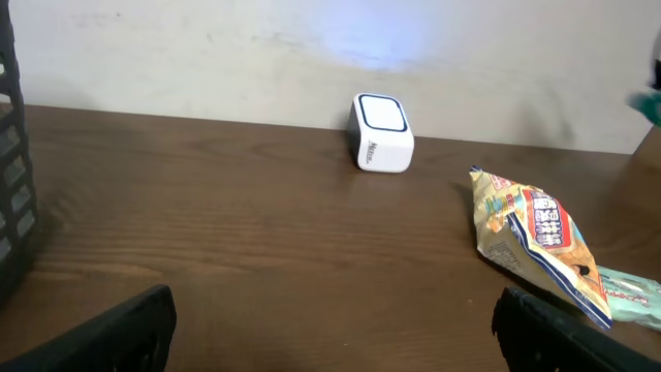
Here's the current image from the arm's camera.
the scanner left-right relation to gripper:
right
